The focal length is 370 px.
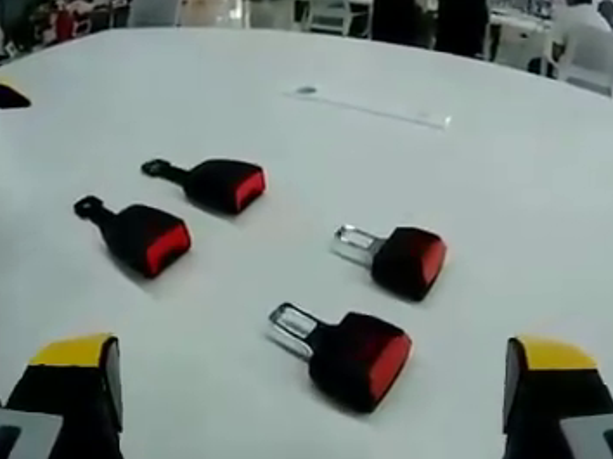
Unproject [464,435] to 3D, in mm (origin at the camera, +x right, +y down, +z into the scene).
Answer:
(95, 128, 182)

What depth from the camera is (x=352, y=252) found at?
31.5 cm

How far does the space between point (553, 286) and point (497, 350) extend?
3.94 inches

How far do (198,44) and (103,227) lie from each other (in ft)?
3.52

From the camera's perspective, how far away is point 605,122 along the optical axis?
0.66 m

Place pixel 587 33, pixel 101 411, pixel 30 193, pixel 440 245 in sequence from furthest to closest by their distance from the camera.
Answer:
pixel 587 33, pixel 30 193, pixel 440 245, pixel 101 411

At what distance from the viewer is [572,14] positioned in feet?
5.54

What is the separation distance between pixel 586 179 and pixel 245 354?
0.52 metres

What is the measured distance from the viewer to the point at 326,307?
10.50 inches

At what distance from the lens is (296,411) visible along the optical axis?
20.1 cm

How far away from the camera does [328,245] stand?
323 millimetres

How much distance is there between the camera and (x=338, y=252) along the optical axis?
0.32m

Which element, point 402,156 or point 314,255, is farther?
point 402,156

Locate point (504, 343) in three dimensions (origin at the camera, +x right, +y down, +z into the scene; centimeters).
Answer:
(14.5, 8.8, 23.3)

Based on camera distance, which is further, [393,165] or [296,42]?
[296,42]

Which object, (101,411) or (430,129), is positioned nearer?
(101,411)

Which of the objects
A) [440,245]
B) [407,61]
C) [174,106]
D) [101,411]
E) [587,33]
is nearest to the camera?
[101,411]

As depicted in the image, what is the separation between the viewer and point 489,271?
294 mm

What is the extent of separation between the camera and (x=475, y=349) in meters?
0.23

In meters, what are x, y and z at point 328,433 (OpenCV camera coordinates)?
(0.013, 0.120, 0.190)

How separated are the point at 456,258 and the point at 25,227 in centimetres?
44.3

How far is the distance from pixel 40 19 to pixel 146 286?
5.08 meters

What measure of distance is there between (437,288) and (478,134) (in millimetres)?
369
